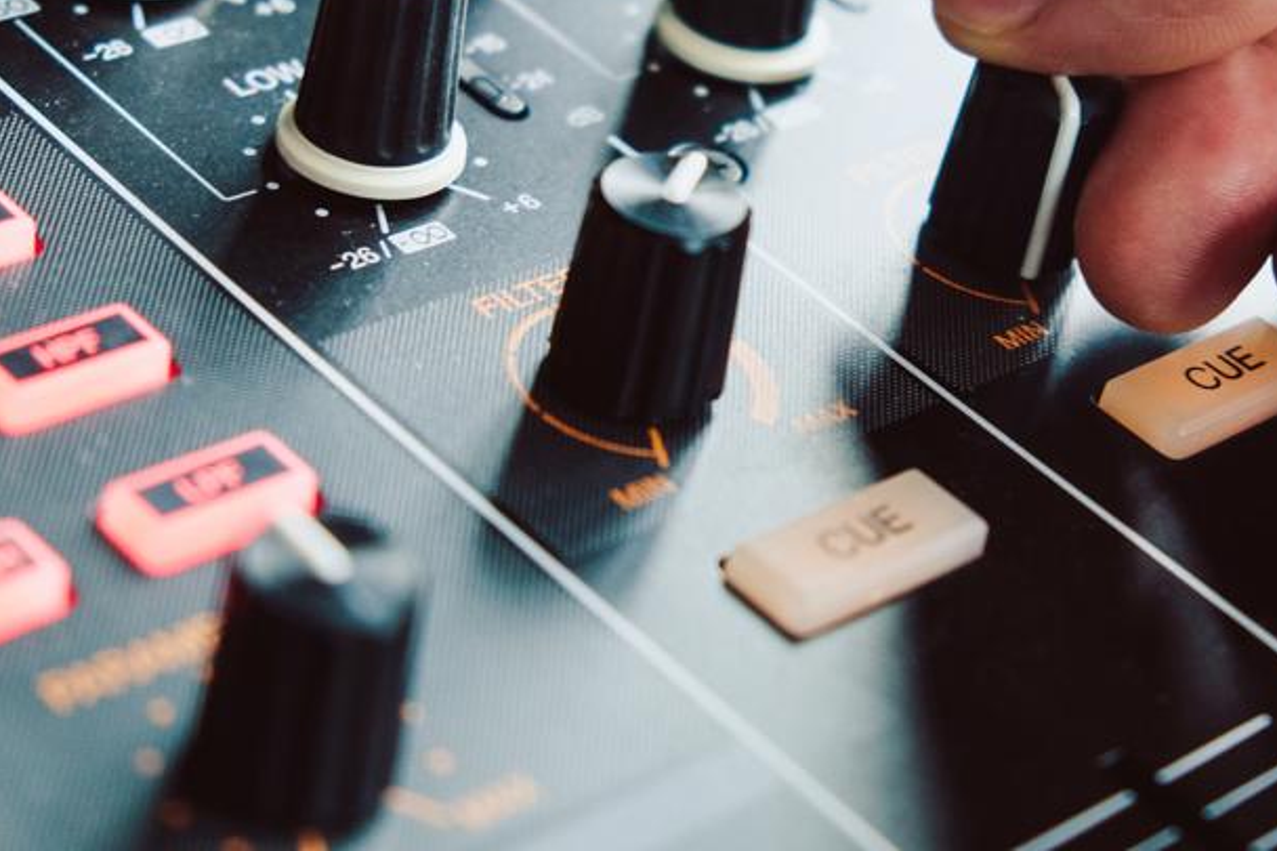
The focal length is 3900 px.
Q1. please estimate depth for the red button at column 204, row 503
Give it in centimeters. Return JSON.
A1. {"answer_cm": 22.4}

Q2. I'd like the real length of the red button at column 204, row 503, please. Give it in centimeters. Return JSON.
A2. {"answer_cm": 1.2}

